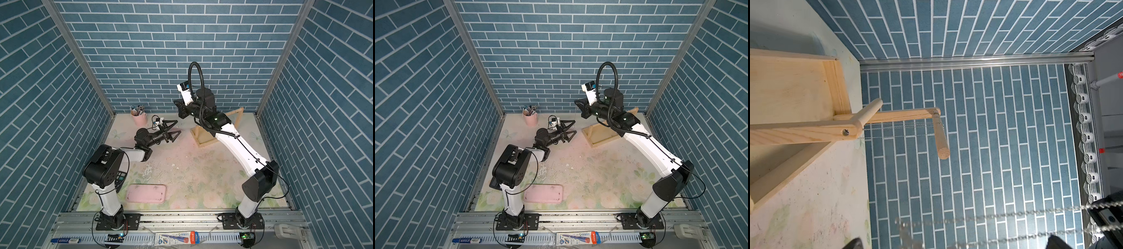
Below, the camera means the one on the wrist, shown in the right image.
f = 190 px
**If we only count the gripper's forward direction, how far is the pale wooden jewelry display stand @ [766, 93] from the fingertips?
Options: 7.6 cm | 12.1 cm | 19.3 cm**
19.3 cm

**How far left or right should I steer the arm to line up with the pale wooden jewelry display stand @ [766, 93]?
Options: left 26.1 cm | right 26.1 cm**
left 26.1 cm

